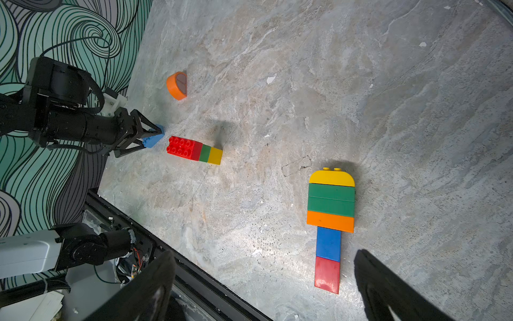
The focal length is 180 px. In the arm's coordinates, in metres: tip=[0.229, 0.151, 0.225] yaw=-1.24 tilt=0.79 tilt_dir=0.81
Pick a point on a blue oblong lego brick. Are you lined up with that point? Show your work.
Blue oblong lego brick: pixel (328, 236)
Where the gripper would land if it went straight down: (317, 223)
Offset right in the image ≈ 0.016 m
Offset up in the image ≈ -0.016 m
Image right, in the arm's axes = (cos(yaw), sin(yaw)) = (cos(-1.24), sin(-1.24)) = (0.325, -0.946)
Image up, in the arm's axes = (-sin(yaw), cos(yaw)) = (0.946, 0.325)
Move = offset right × image right + offset up × image up = 0.016 × (0.325, -0.946) + (-0.016) × (0.946, 0.325) = (-0.010, -0.020) m
Target = tip + move = (0.229, 0.151) + (-0.010, -0.020) = (0.219, 0.131) m
Distance to move = √((-0.010)² + (-0.020)²) = 0.022 m
Lined up (within 0.02 m)? 0.022 ≥ 0.02, so no
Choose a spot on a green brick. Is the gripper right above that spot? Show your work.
Green brick: pixel (342, 193)
Where the gripper would land if it went straight down: (317, 223)
Offset right in the image ≈ 0.038 m
Offset up in the image ≈ 0.041 m
Image right, in the arm's axes = (cos(yaw), sin(yaw)) = (cos(-1.24), sin(-1.24)) = (0.325, -0.946)
Image up, in the arm's axes = (-sin(yaw), cos(yaw)) = (0.946, 0.325)
Move = offset right × image right + offset up × image up = 0.038 × (0.325, -0.946) + 0.041 × (0.946, 0.325) = (0.051, -0.023) m
Target = tip + move = (0.229, 0.151) + (0.051, -0.023) = (0.280, 0.128) m
Distance to move = √(0.051² + (-0.023)²) = 0.056 m
Lined up (within 0.02 m)? 0.056 ≥ 0.02, so no
